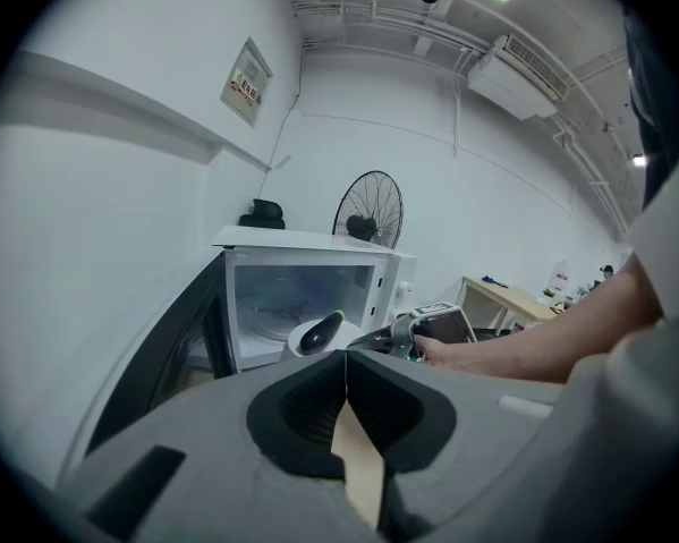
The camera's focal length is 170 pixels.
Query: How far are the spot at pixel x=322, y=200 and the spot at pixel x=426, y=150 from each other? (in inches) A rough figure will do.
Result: Best guess: 47 inches.
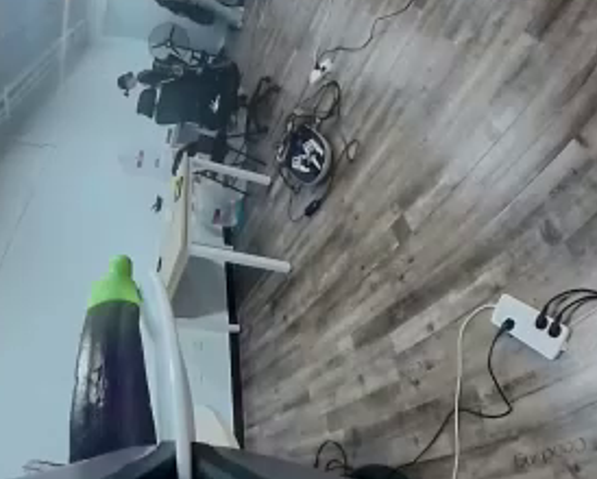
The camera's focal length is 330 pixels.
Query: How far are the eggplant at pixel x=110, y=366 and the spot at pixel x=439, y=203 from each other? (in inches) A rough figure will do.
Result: Best guess: 53 inches.
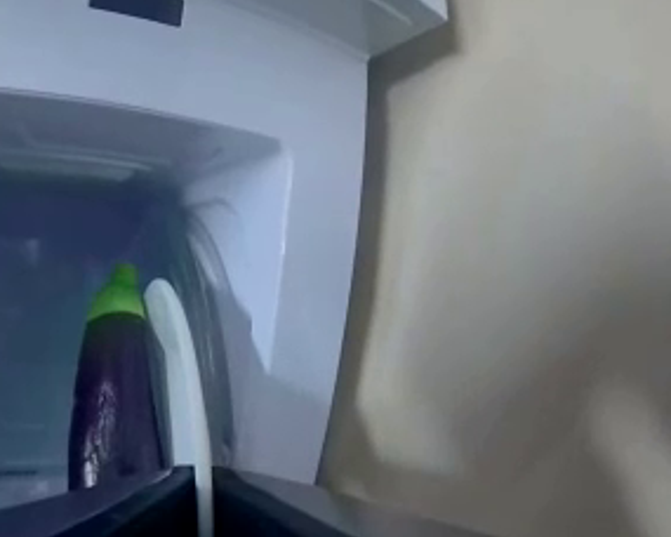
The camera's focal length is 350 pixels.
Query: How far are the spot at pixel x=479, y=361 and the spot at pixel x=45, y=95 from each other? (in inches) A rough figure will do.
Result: Best guess: 6 inches.
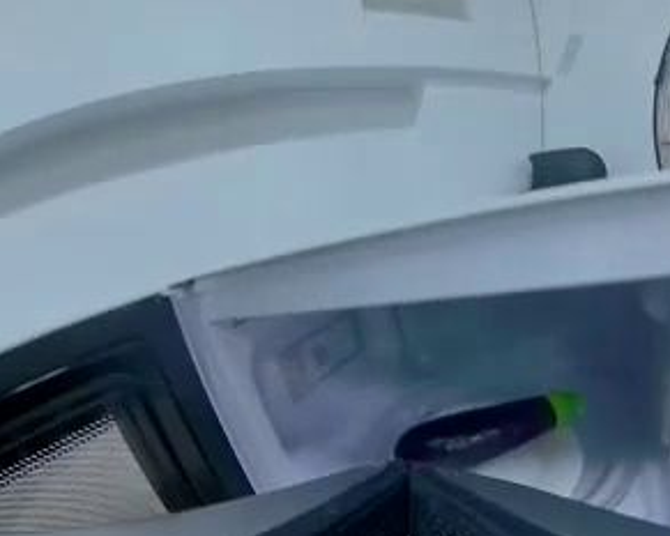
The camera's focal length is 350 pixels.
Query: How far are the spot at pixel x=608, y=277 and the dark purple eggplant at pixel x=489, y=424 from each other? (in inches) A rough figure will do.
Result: Best guess: 7 inches.
